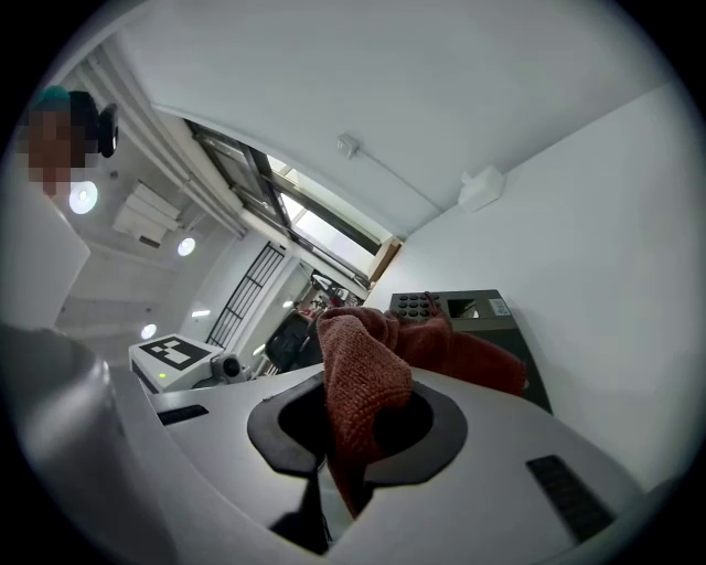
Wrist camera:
Depth estimate for the cloth at pixel (363, 375), please.
~6 centimeters

What's the spatial distance between point (277, 185) and point (378, 171)?
~177 centimeters

Depth reading at point (225, 297)?
~422 centimeters

